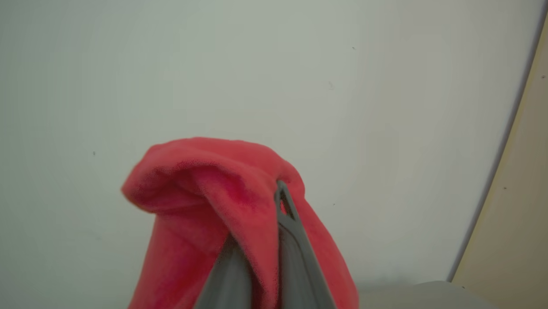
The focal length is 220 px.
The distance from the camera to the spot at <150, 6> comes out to 0.352 metres.
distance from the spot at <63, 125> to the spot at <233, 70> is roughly 0.297 metres
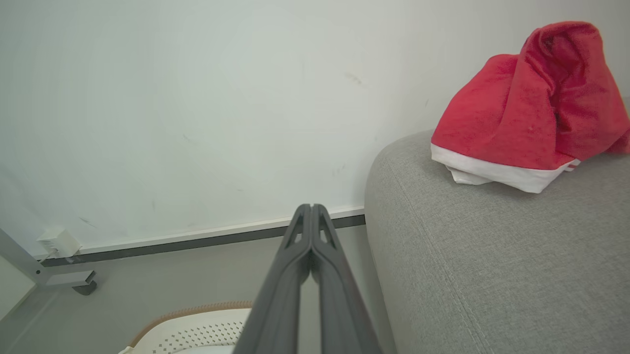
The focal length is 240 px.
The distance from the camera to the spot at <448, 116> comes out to 0.289 metres.
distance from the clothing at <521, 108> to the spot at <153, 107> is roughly 0.682 metres
